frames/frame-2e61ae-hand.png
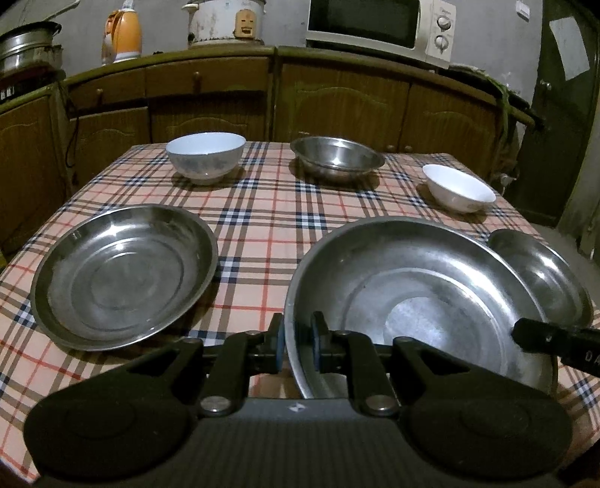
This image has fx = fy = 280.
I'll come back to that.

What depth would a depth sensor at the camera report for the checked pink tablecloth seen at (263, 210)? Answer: 36.8cm.
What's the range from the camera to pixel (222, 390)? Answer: 6.5cm.
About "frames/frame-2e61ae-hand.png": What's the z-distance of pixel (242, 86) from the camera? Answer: 63.5cm.
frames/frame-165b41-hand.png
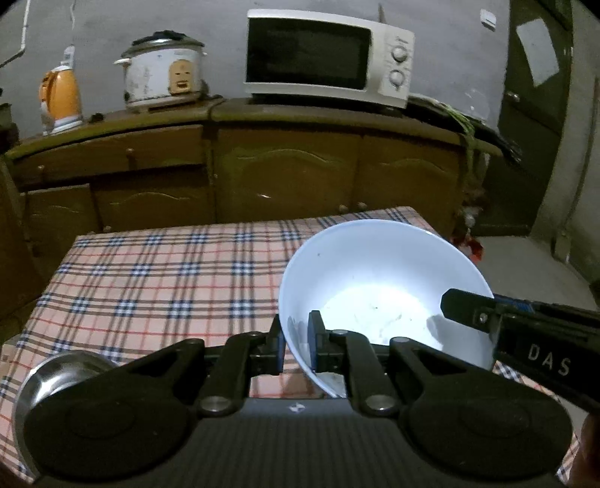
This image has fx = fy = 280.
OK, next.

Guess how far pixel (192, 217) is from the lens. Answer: 73.1cm.
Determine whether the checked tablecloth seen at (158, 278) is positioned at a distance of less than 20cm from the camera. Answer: No.
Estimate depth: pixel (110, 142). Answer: 54.9cm.
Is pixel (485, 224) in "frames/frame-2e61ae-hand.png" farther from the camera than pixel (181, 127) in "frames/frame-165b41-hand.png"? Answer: No.
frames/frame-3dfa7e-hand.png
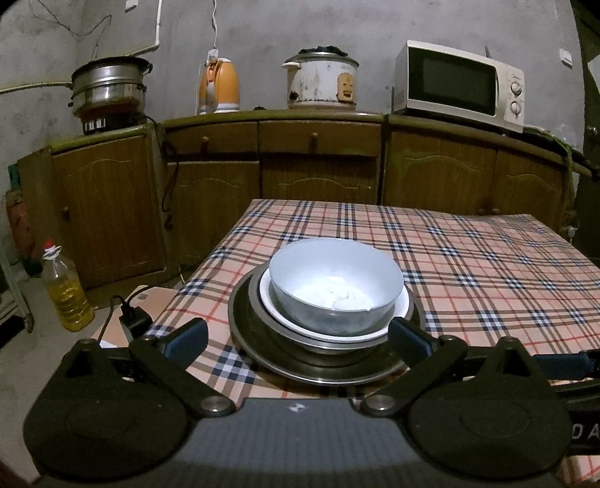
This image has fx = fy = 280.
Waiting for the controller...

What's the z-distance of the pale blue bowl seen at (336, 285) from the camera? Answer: 31.1cm.
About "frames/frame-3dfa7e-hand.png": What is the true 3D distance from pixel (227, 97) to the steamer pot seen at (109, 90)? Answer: 44.9cm.
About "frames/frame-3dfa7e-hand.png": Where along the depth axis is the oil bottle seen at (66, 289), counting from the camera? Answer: 74.9cm.
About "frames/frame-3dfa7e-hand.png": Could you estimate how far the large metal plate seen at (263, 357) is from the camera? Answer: 22.3cm.
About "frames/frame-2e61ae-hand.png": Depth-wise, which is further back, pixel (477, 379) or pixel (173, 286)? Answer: Pixel (173, 286).
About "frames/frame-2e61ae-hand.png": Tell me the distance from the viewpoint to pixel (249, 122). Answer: 72.0cm.
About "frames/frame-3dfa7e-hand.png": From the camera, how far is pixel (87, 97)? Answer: 65.6cm.
